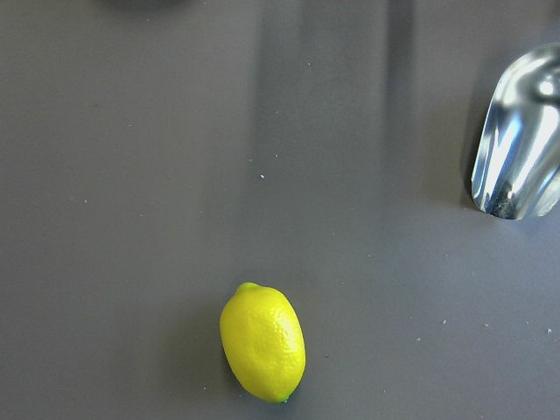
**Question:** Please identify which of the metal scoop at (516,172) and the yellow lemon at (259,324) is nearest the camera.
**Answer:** the yellow lemon

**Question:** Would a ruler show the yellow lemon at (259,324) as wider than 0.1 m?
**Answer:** nope

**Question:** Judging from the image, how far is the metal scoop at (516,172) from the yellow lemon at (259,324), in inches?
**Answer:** 9.8 in

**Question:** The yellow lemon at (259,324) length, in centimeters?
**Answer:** 9.0 cm

